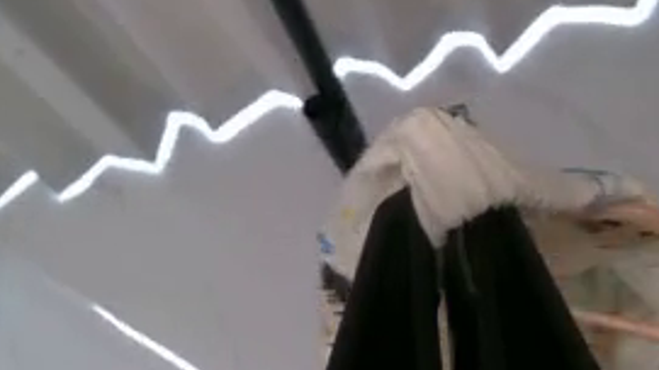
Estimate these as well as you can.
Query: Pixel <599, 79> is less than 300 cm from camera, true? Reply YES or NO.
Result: YES.
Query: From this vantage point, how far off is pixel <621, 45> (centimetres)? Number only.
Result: 143
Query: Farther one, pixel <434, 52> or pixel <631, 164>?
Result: pixel <434, 52>
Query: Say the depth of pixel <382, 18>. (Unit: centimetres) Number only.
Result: 140
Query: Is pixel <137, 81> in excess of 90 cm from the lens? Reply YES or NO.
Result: YES.
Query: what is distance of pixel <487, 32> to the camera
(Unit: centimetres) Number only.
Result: 142
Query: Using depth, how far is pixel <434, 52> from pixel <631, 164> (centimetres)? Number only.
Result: 42
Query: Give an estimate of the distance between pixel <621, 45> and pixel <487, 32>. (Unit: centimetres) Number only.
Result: 25
